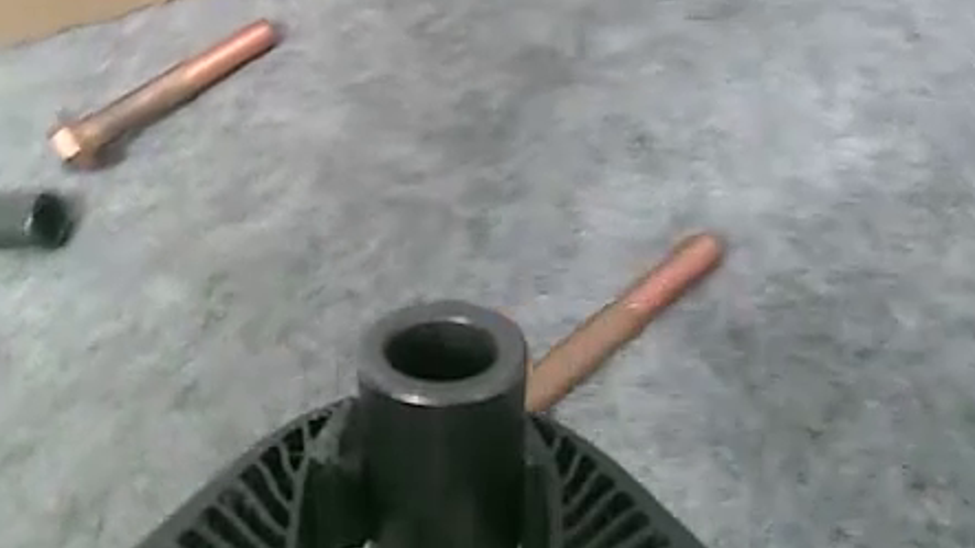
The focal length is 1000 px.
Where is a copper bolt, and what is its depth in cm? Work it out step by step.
Location: (80, 139)
Edge pixels: (59, 156), (277, 40)
Apparent size = √((277 − 59)² + (156 − 40)²) = 247 px
Physical size ≈ 7.2 cm
Depth = focal length × physical size / apparent size = 1000 × 7.2 / 247 = 29.1 cm
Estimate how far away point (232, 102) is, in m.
0.300
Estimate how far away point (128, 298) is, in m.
0.278
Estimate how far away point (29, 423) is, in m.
0.268
